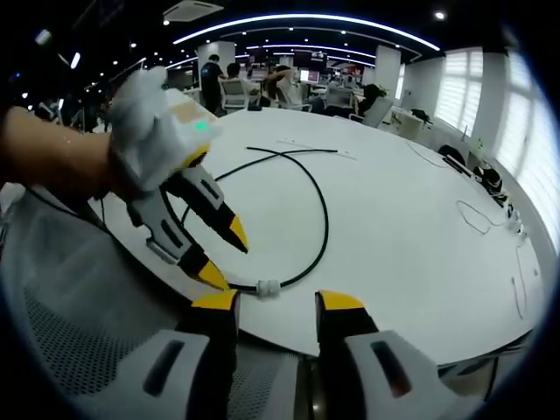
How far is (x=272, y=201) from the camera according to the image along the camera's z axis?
38.2 centimetres

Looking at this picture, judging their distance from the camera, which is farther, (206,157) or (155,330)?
(206,157)

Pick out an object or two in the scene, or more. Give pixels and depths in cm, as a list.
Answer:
- gland (267,286): 23.2 cm

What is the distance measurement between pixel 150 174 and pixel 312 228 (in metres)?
0.281

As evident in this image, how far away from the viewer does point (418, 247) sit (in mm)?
295

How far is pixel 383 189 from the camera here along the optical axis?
0.439m

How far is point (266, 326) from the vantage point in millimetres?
201

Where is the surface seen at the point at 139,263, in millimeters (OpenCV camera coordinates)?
(-248, 92, 251)

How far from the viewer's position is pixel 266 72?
2785 millimetres

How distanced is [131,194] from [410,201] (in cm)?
55.5

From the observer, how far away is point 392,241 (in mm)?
308

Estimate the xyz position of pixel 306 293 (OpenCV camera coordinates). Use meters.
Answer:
(0.038, 0.113, 0.238)

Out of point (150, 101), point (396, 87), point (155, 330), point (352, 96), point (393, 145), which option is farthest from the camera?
point (396, 87)

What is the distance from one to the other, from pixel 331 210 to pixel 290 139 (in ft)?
1.298

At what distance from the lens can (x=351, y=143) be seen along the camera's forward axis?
0.677 metres

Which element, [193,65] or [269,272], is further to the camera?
[193,65]

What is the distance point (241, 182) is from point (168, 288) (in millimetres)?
287

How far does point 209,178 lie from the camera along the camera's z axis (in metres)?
0.185
